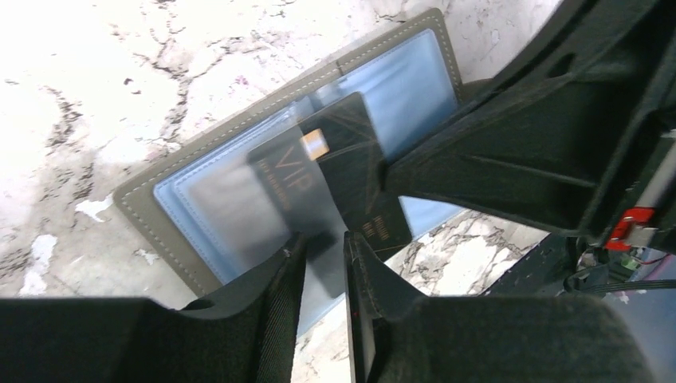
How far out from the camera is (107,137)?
118 millimetres

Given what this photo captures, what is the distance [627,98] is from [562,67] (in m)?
0.022

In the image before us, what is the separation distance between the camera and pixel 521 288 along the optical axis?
0.276 metres

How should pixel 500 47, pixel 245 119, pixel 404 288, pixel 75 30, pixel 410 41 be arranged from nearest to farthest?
pixel 404 288
pixel 75 30
pixel 245 119
pixel 410 41
pixel 500 47

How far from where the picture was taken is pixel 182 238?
0.433 feet

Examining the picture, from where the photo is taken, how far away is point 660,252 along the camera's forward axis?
1.273ft

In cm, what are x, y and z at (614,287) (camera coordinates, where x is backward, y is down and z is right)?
(-32.5, 8.7, 26.0)

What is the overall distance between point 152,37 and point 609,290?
0.411m

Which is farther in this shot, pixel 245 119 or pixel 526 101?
pixel 245 119

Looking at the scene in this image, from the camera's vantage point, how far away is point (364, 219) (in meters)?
0.161

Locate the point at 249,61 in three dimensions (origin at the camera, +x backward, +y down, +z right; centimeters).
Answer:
(-13.5, -5.3, -3.6)

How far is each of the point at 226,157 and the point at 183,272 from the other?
0.049m

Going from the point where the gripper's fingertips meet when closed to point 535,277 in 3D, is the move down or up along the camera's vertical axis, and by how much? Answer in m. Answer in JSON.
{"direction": "down", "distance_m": 0.048}

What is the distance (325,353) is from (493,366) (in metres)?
0.179

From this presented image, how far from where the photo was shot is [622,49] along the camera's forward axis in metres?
0.102

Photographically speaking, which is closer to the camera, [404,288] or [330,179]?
[404,288]

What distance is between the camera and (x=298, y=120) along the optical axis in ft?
0.463

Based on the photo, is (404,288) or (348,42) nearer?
(404,288)

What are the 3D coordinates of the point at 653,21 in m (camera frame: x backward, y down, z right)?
(-0.099, -0.050, 0.090)

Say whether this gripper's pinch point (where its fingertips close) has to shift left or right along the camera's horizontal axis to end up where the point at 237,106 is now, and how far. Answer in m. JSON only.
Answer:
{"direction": "left", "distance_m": 0.034}

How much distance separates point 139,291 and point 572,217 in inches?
6.83

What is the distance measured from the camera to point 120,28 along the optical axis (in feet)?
0.370

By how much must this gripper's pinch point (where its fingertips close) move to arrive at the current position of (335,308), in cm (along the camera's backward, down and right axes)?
(-3.8, 4.2, 0.4)

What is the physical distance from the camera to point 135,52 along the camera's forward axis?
0.116 m

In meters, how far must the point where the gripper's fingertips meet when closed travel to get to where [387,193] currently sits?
0.038

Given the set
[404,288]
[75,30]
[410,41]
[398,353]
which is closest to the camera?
[398,353]

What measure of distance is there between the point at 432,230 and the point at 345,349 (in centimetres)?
8.5
